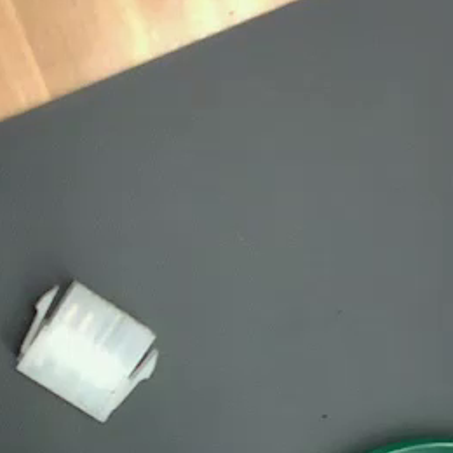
If this photo were flipped vertically, which side would the white terminal be on, left or right?
left
When the white terminal is dragged toward the photo's centre, which side of it leads, right or left?
right
